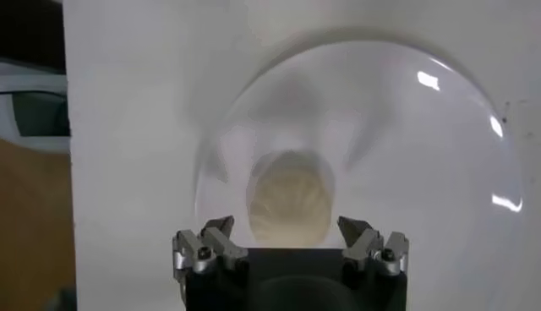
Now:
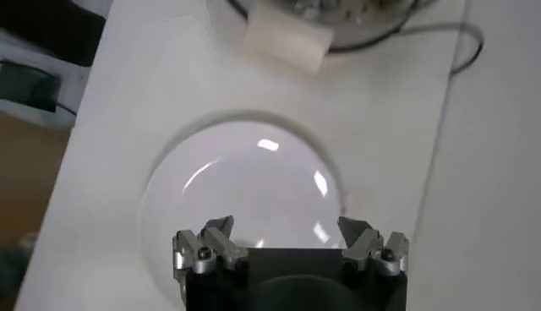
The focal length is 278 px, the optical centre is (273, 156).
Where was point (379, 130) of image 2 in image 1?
out of view
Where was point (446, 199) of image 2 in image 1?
out of view
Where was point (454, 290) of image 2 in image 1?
out of view
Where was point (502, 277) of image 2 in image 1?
out of view
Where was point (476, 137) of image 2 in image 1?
out of view
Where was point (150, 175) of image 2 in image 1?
[195, 181]
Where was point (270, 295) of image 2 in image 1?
on the gripper
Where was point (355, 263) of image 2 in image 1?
on the gripper
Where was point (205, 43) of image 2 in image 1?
out of view
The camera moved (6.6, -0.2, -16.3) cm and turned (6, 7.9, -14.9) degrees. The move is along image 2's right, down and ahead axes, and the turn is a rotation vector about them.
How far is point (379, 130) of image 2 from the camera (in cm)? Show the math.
Match in image 1: out of view, so can't triangulate
Depth ≈ 47.9 cm
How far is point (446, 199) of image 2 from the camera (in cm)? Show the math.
Match in image 1: out of view, so can't triangulate
Depth ≈ 49.1 cm
